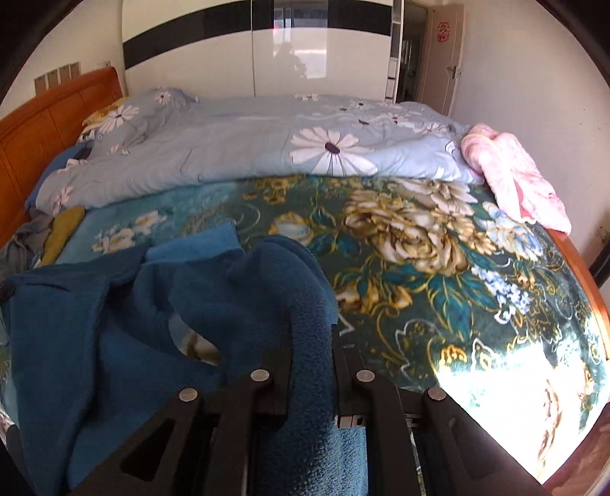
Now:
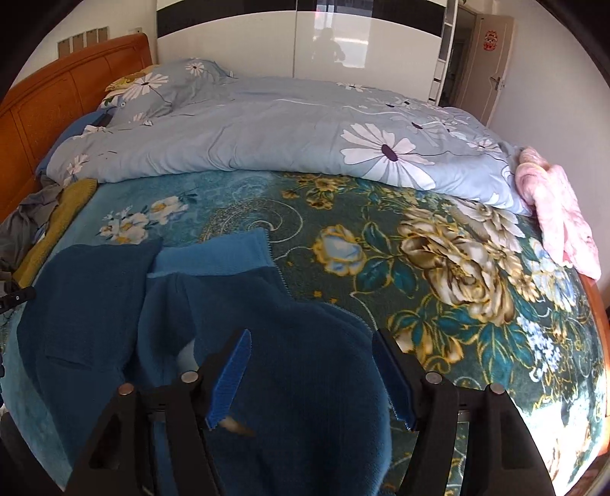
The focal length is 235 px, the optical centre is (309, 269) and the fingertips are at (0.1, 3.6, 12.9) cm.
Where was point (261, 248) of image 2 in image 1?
[230, 236]
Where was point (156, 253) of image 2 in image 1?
[145, 252]
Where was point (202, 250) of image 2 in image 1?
[182, 243]
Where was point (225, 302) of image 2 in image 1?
[200, 276]
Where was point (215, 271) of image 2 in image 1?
[194, 257]
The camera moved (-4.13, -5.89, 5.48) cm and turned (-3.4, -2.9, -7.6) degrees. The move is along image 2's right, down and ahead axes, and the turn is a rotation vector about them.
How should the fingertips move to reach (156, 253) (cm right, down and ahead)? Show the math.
Match in image 1: (145, 252)
Lens distortion: too large to triangulate
Depth by eye ≈ 27.6 cm
Right of the camera ≈ -21.2 cm
Down from the camera ≈ -2.2 cm
Offset = (right, down, depth) - fingertips = (-21.2, -2.2, 27.6) - (0.1, 3.6, 12.9) = (-21.3, -5.8, 14.7) cm
Is that point where the fingertips would close? no
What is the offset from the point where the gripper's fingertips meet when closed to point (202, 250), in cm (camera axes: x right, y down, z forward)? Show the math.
Match in image 1: (182, 243)
Lens distortion: too large to triangulate
Depth by eye ≈ 27.8 cm
Right of the camera ≈ -13.6 cm
Down from the camera ≈ -2.4 cm
Offset = (right, down, depth) - fingertips = (-13.6, -2.4, 27.8) - (0.1, 3.6, 12.9) = (-13.7, -6.0, 14.9) cm
Is that point where the fingertips would close? no
